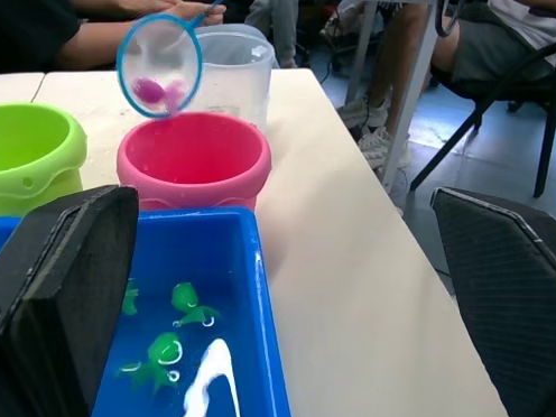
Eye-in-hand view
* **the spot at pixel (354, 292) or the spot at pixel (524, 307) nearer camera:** The spot at pixel (524, 307)
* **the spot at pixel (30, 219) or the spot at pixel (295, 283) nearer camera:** The spot at pixel (30, 219)
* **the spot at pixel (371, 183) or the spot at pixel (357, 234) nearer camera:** The spot at pixel (357, 234)
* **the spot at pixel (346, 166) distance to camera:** 478 mm
